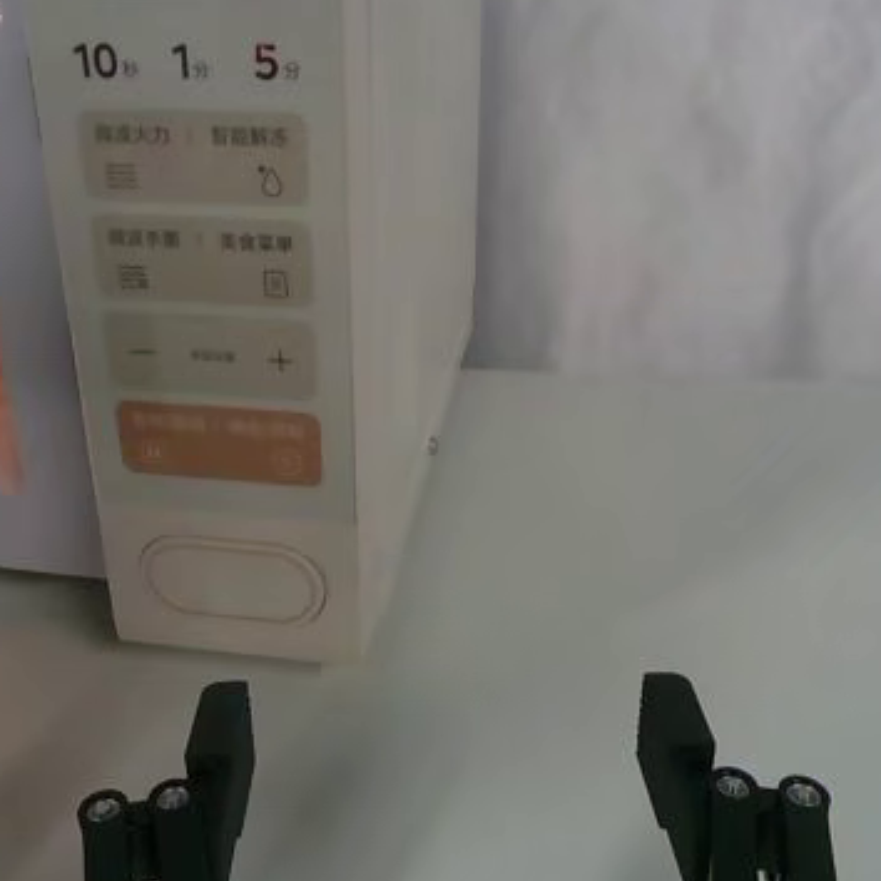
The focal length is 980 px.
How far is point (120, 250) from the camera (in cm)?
25.5
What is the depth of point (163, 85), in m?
0.24
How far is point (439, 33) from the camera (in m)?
0.34
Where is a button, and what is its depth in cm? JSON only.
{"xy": [240, 578], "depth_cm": 29.3}
